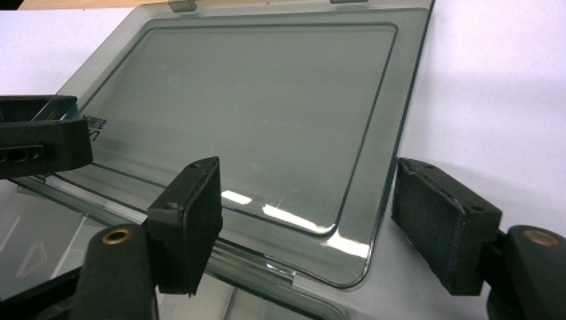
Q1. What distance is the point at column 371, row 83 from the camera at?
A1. 12.9cm

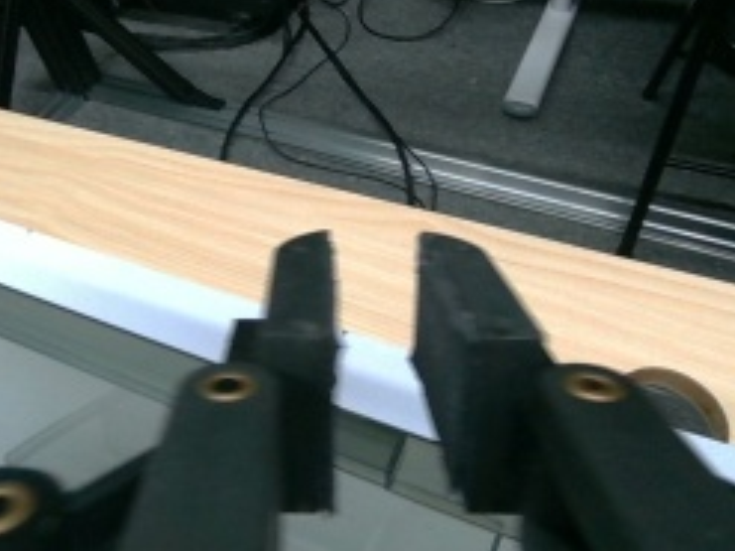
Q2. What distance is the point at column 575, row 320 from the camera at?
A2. 33.6cm

